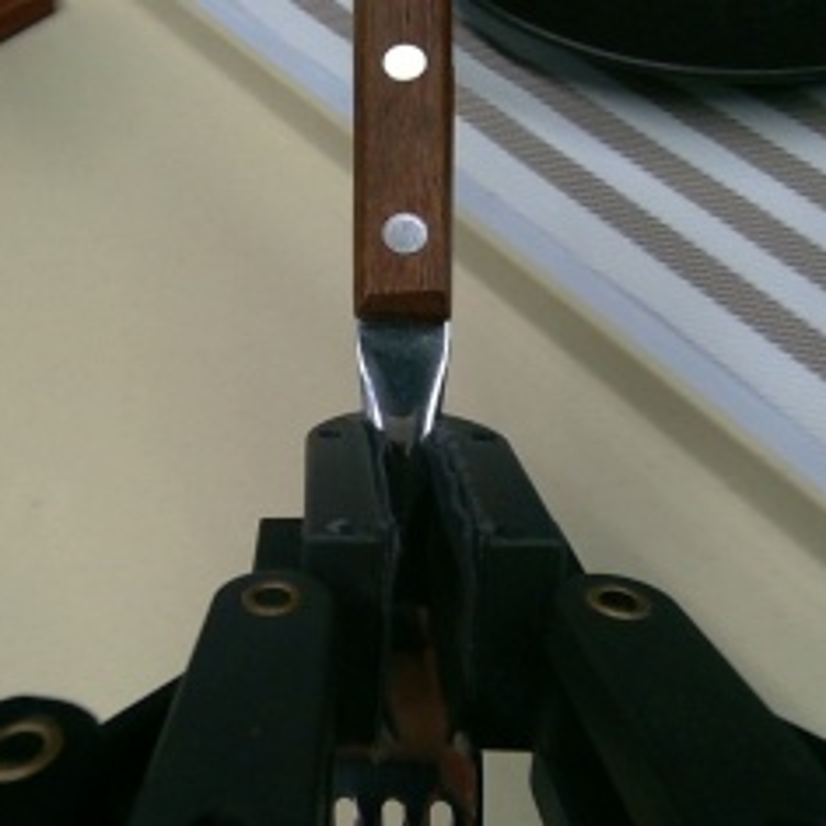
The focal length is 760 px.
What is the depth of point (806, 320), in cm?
19.3
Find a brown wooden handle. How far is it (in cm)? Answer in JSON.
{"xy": [404, 110], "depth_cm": 8.6}
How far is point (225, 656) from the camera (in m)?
0.061
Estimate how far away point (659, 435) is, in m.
0.179
